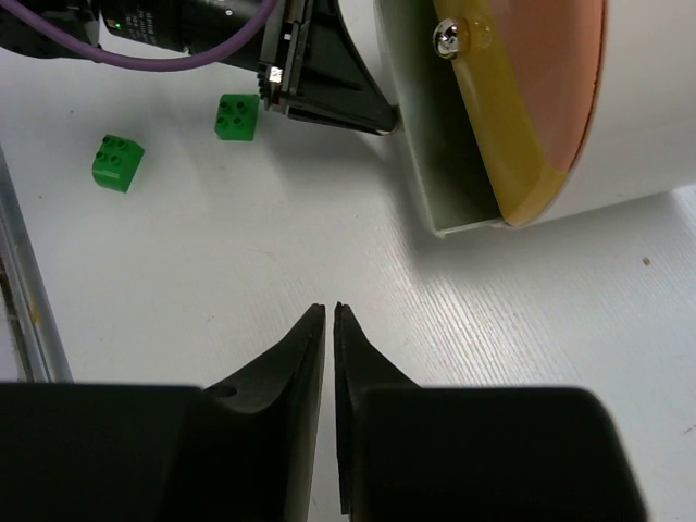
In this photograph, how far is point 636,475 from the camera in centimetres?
30.8

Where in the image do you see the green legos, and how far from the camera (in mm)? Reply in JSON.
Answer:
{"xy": [117, 162], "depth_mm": 397}

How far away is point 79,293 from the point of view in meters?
0.395

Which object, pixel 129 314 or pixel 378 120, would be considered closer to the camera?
pixel 378 120

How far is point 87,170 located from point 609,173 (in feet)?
1.475

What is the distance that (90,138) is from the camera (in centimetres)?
43.2

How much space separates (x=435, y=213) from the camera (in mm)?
285

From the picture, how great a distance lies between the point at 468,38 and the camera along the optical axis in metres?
0.242

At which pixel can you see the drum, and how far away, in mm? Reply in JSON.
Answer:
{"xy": [651, 119], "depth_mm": 165}

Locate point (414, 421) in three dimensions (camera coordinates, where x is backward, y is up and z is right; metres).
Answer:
(-0.032, -0.012, 0.005)

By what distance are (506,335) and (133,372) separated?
32.0cm

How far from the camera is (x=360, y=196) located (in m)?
0.382

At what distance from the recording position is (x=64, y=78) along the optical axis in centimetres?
45.3

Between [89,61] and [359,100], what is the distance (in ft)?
1.112

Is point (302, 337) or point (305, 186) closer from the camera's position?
point (302, 337)

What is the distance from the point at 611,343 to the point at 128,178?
45.1 cm

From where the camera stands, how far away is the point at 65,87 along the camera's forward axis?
45.0cm

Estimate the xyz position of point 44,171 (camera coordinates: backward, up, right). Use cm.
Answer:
(-43.0, 9.8, -31.1)

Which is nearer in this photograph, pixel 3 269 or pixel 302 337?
pixel 302 337
